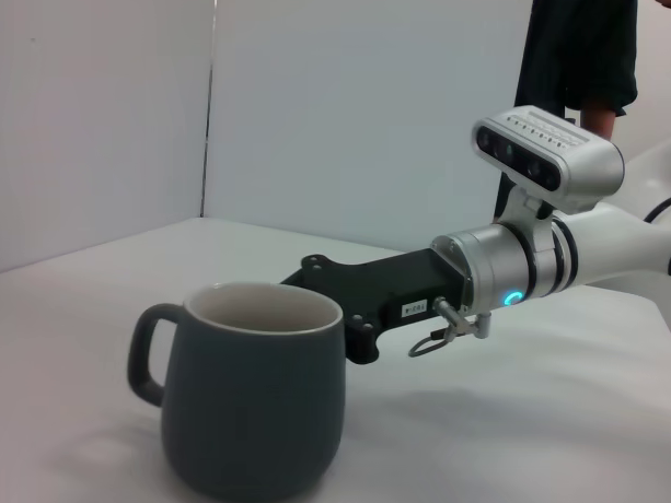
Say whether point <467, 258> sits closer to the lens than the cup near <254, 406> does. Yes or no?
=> No.
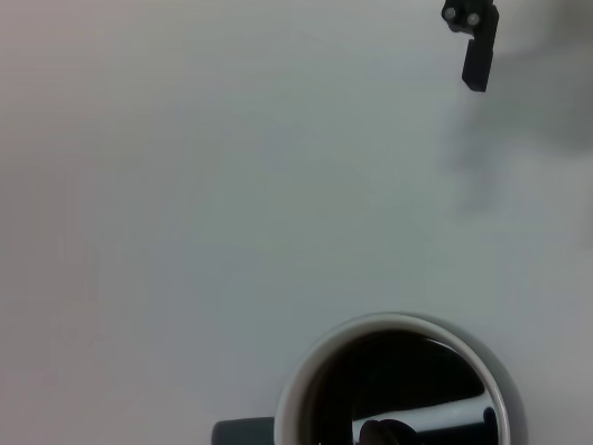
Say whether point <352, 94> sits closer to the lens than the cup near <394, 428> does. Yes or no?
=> No.
